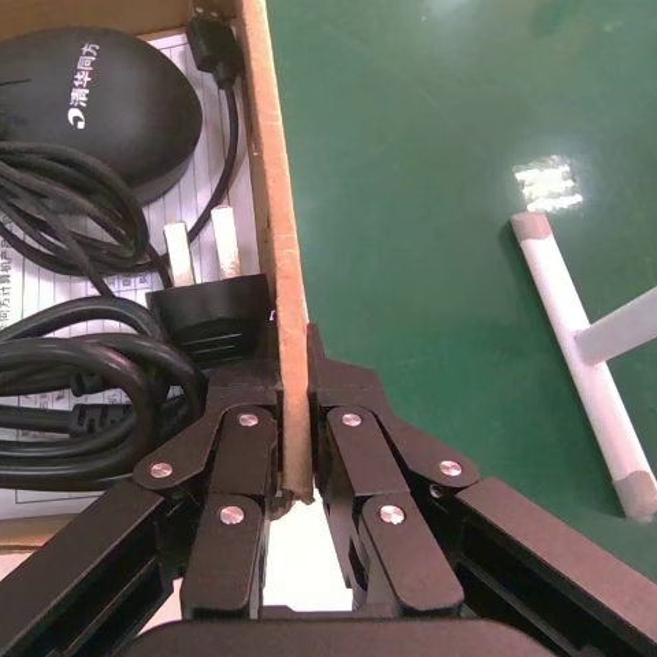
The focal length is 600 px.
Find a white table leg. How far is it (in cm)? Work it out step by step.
Position in the image: (590, 382)
Edge pixels: (524, 212), (649, 517)
Apparent size = √((649 − 524)² + (517 − 212)²) = 330 px
Actual size ≈ 59.4 cm
Depth = focal length × actual size / apparent size = 600 × 59.4 / 330 = 108.0 cm
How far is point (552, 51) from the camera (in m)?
1.324
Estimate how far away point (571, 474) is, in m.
1.062
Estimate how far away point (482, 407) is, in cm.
108.6
